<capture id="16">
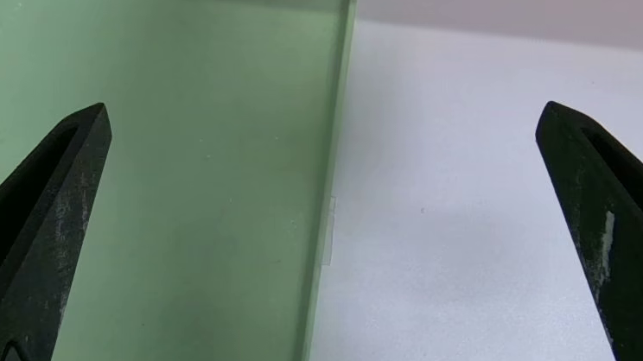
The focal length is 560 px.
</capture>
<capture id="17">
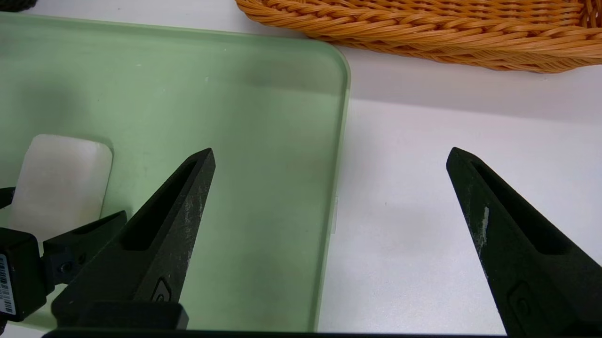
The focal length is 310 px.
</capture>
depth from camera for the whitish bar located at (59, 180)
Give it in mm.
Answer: 242
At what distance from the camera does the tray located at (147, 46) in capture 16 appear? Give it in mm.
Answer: 260
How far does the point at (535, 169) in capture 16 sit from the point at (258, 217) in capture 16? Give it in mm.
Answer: 125
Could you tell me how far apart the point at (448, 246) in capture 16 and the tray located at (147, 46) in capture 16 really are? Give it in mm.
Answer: 167
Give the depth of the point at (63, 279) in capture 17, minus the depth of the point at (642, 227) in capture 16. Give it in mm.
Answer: 103
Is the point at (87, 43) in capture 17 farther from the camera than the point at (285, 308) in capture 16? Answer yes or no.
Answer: Yes
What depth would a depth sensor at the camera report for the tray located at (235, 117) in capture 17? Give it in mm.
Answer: 266
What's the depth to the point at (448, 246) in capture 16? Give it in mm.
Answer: 254
